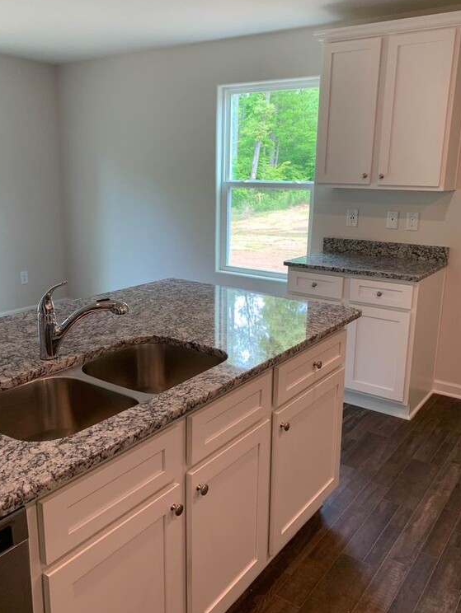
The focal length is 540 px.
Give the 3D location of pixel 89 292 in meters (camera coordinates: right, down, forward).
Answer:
(-1.49, -0.14, 5.60)

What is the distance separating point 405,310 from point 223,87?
2.41m

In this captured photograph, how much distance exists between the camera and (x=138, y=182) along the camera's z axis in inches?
196

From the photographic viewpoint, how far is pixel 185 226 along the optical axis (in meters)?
4.75

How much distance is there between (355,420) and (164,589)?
7.06 feet

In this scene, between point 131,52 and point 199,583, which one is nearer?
point 199,583

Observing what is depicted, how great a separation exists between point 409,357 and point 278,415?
1.68 metres

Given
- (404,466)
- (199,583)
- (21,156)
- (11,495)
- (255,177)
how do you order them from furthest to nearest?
1. (21,156)
2. (255,177)
3. (404,466)
4. (199,583)
5. (11,495)

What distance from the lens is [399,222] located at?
144 inches

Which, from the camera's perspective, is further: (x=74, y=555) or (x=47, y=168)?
(x=47, y=168)

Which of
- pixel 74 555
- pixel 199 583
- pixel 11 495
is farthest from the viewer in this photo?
pixel 199 583

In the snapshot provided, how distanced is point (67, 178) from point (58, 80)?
97cm

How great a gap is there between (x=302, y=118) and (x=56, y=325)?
3.00 m

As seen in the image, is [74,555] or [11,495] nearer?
[11,495]

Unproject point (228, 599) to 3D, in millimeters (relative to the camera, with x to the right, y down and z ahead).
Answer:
(-6, 944, 1727)

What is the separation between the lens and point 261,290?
4.44 m

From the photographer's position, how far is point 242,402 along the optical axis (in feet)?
5.33

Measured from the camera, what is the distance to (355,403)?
11.8ft

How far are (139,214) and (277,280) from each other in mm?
1567

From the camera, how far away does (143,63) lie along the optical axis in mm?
4709

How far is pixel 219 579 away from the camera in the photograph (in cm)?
166

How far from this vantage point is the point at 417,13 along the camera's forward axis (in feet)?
11.1

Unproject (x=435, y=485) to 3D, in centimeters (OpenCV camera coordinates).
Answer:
(101, 88, 267)
